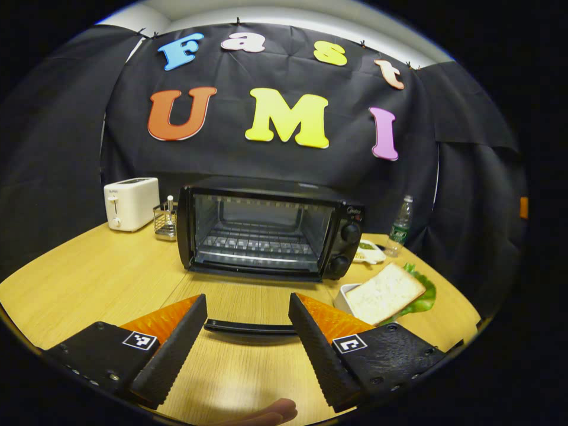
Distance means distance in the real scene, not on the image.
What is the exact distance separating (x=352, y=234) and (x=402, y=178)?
0.68 meters

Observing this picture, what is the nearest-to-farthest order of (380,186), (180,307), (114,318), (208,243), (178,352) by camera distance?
(178,352)
(180,307)
(114,318)
(208,243)
(380,186)

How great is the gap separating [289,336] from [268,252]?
8.30 inches

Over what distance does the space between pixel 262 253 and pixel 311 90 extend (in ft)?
2.52

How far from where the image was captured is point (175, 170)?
2.012 ft

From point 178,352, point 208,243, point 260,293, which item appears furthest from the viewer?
point 208,243

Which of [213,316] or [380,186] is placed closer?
[213,316]

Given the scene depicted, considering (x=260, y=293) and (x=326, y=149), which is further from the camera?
(x=326, y=149)

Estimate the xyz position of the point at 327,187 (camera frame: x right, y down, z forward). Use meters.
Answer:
(0.171, -0.113, 0.718)

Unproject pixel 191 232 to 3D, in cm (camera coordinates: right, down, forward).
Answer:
(-15.8, 3.9, 29.6)

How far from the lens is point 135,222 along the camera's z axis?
1.344 ft

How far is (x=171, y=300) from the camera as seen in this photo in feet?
0.76

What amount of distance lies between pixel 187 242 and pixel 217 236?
0.365 feet

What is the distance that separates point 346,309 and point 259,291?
0.15 meters

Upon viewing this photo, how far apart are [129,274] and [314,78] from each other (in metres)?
1.01

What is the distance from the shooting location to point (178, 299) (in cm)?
23.9

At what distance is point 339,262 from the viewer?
12.54 inches

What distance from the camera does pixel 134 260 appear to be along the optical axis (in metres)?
0.30

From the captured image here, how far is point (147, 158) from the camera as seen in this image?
57.8 centimetres

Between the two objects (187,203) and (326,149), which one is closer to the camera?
(187,203)

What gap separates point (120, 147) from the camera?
52.4 cm

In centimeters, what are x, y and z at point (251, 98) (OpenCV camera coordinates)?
(-10.6, -52.0, 61.8)

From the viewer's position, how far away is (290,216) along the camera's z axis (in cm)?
51.1
